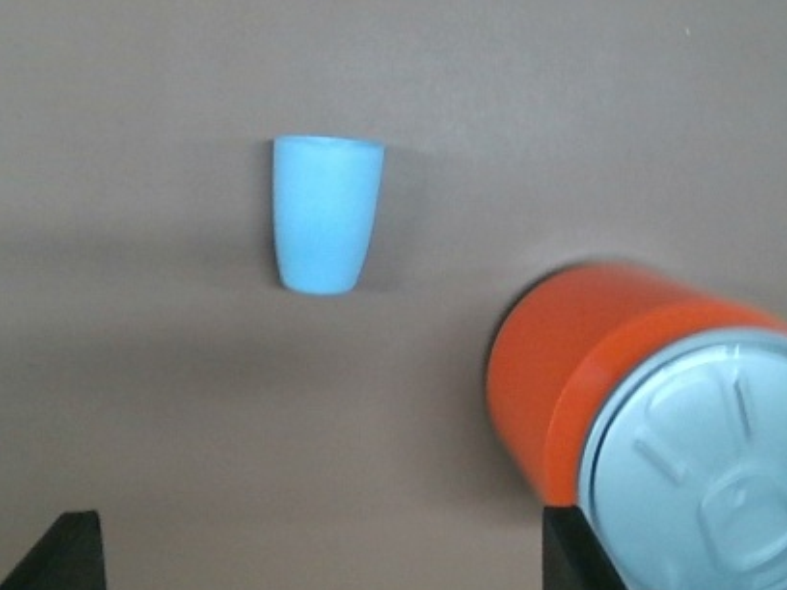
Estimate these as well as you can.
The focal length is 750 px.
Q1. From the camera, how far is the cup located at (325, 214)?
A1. 50.8 cm

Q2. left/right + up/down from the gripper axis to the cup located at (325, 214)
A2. 1.9 cm left, then 4.2 cm up

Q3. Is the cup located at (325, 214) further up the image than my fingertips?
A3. yep

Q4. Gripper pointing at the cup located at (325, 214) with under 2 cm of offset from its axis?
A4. nope

